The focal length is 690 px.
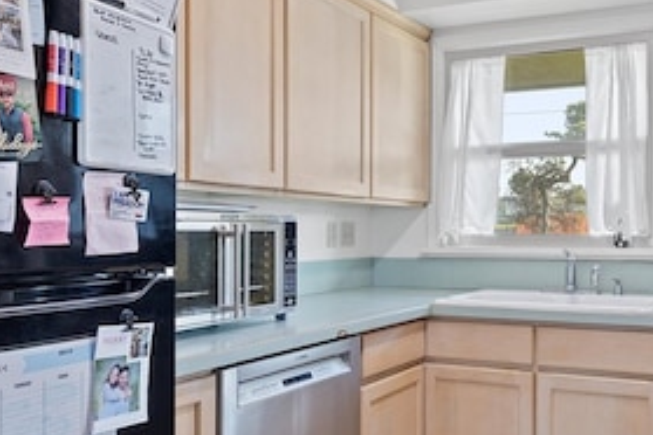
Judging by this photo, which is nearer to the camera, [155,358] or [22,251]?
[22,251]

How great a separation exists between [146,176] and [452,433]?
1.65 m

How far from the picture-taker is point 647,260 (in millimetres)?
2740

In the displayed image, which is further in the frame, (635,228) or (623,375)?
(635,228)

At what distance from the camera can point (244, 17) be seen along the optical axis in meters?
2.27

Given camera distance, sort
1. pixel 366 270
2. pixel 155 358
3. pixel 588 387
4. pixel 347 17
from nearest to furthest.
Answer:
pixel 155 358
pixel 588 387
pixel 347 17
pixel 366 270

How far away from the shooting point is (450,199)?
10.9 ft

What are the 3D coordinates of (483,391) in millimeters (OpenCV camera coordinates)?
(586, 651, 2511)

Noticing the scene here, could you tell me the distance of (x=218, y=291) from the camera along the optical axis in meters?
2.01

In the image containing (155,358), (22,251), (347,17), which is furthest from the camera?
(347,17)

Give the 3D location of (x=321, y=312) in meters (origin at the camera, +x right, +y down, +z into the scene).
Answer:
(0.00, 0.33, 2.46)

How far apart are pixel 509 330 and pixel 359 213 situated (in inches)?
45.6

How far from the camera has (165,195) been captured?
149 cm

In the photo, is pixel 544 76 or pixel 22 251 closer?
pixel 22 251

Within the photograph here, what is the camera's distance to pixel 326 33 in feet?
8.70

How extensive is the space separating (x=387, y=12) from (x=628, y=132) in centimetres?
118

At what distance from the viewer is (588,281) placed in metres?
2.88

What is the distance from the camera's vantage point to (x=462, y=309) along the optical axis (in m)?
2.54

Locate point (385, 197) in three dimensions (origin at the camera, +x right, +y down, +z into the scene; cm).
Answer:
(27, -8, 299)

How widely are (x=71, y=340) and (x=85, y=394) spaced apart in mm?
99

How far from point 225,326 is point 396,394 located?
726mm

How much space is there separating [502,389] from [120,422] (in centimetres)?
151

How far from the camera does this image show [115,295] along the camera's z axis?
1384mm
